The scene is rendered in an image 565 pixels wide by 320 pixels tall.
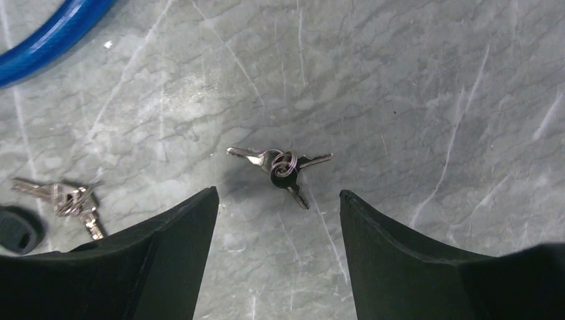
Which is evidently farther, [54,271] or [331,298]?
[331,298]

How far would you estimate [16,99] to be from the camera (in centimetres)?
14.9

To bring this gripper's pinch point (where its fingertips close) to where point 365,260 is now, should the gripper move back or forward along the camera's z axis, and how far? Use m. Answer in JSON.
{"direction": "back", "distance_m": 0.049}

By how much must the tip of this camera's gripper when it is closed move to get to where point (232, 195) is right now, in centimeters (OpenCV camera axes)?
(-2.5, 0.2, 1.5)

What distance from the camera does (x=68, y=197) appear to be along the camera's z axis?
163mm

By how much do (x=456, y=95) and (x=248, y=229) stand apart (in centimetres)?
13.4

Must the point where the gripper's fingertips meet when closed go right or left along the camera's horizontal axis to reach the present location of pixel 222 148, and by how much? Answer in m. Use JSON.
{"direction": "left", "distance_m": 0.029}

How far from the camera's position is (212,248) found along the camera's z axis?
6.86 inches

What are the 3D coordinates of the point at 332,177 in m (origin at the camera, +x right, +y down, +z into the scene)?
(0.025, 0.010, 0.160)

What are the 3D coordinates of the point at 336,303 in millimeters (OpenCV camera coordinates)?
(32, 93, 186)

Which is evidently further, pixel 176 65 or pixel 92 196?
pixel 92 196

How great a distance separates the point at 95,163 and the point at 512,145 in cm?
22.9

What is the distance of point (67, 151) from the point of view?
15.7 cm

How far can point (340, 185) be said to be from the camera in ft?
0.531

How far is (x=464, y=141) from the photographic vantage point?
15.4 centimetres

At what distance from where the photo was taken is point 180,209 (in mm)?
109

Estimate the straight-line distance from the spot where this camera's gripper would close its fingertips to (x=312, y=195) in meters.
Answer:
0.024

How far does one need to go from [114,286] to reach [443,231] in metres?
0.169

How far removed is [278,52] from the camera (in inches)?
5.58

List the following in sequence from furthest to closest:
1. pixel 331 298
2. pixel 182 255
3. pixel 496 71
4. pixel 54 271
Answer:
pixel 331 298
pixel 496 71
pixel 182 255
pixel 54 271

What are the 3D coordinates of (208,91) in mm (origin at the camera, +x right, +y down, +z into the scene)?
(-41, -35, 147)

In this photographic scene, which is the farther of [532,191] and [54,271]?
[532,191]

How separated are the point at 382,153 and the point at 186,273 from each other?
0.111m

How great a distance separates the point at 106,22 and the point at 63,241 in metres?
0.131

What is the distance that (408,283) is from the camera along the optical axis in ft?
0.213

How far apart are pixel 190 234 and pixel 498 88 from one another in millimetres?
163

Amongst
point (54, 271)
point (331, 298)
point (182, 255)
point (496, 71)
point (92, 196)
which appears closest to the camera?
point (54, 271)
